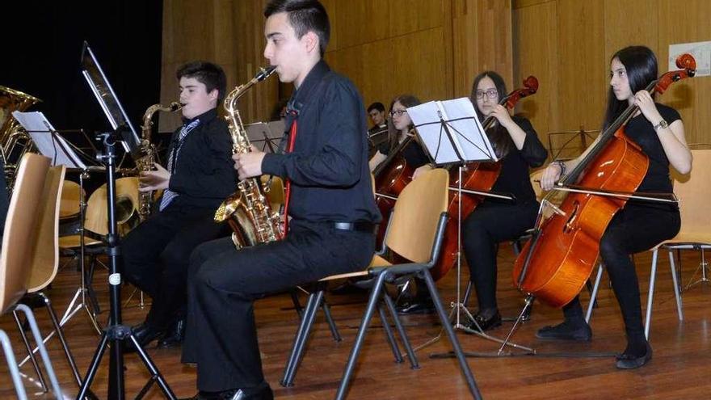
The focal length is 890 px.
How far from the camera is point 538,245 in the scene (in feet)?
11.4

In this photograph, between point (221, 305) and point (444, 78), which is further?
point (444, 78)

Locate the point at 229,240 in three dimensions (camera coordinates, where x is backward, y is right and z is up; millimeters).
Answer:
(-3201, -454, -146)

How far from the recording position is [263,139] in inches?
190

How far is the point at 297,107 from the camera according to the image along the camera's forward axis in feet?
8.71

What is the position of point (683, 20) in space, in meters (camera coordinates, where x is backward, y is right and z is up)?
(-6.63, 2.46, 1.34)

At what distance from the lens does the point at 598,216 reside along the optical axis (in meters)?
3.33

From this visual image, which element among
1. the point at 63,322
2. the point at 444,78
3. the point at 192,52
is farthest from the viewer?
the point at 192,52

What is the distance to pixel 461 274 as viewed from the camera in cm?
600

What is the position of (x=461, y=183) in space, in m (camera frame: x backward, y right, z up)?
(-4.17, 0.50, 0.08)

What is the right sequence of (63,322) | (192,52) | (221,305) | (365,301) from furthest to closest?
(192,52) → (365,301) → (63,322) → (221,305)

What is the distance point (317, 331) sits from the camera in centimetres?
415

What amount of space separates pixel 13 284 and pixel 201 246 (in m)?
1.14

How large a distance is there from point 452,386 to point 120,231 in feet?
9.26

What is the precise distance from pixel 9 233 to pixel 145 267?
1871 millimetres

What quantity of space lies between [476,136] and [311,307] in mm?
1063

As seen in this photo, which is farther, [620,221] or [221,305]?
[620,221]

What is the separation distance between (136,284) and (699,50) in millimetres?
4608

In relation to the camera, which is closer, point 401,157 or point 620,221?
point 620,221

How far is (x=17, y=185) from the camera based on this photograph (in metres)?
2.09

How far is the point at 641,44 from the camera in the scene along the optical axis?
684cm

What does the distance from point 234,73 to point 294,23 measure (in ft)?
27.8

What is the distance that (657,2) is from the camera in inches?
268
